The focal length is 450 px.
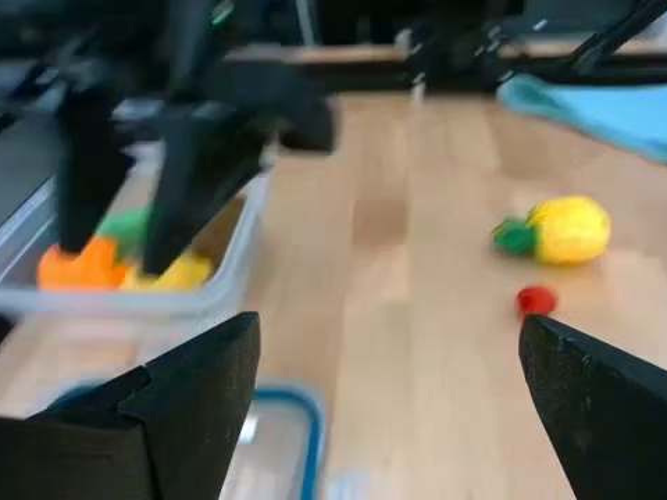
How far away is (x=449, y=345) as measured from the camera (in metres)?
0.29

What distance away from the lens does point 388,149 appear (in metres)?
0.48

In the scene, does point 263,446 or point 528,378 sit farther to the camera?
point 263,446

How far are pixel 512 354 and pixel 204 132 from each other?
0.719ft

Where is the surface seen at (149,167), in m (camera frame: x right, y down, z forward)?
(-0.157, -0.071, 0.390)

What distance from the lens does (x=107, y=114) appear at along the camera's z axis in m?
0.24

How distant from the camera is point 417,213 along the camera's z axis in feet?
1.28

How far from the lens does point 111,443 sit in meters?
0.05

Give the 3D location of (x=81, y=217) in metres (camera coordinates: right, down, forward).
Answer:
(-0.126, -0.016, 0.229)

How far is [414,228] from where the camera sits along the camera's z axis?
0.38 meters

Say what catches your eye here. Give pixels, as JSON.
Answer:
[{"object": "clear tupperware", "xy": [111, 264]}]

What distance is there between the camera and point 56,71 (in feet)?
0.76

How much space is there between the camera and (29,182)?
6.840 feet

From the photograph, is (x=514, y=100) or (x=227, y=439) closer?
(x=227, y=439)

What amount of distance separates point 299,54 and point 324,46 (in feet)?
0.75

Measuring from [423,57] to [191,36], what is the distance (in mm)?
451

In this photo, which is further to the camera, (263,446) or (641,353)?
(641,353)

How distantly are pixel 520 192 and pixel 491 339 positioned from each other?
0.568 ft
